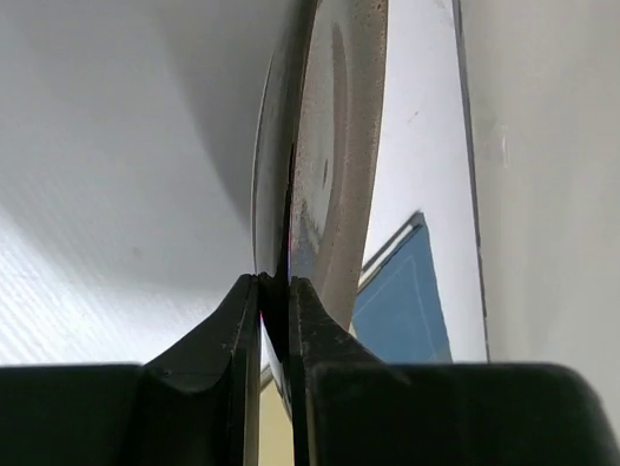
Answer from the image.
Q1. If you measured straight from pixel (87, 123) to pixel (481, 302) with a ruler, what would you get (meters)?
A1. 0.490

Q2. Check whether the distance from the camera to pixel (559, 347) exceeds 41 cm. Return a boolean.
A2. true

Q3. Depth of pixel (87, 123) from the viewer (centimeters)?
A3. 20.4

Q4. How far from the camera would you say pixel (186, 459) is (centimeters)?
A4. 5.4

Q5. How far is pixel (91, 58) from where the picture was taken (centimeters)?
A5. 19.7

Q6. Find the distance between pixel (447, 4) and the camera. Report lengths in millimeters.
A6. 354

